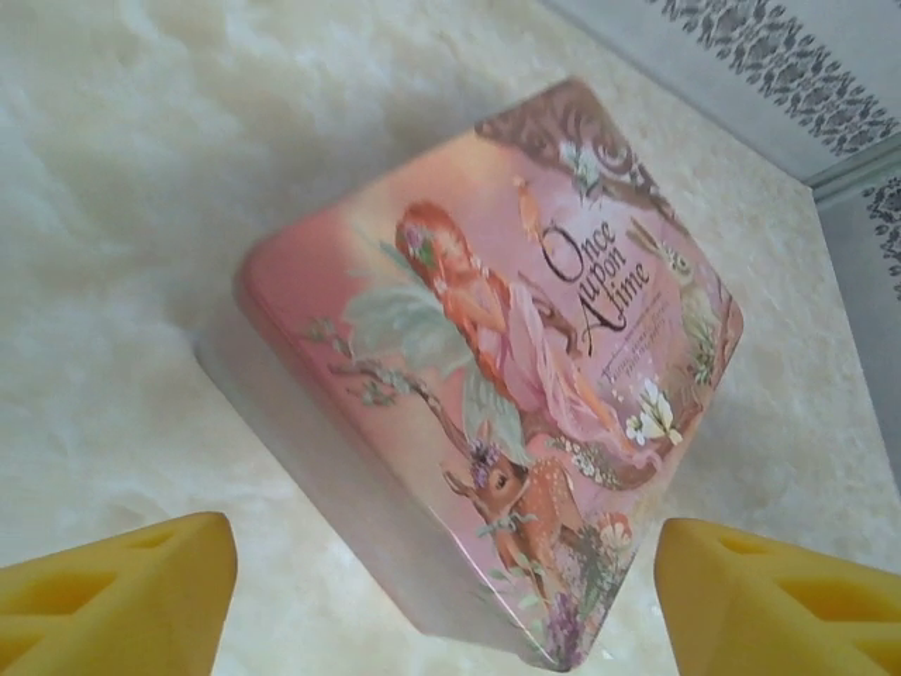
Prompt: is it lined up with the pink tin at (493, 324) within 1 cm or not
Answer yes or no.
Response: no

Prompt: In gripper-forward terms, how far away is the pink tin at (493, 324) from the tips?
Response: approx. 0.127 m

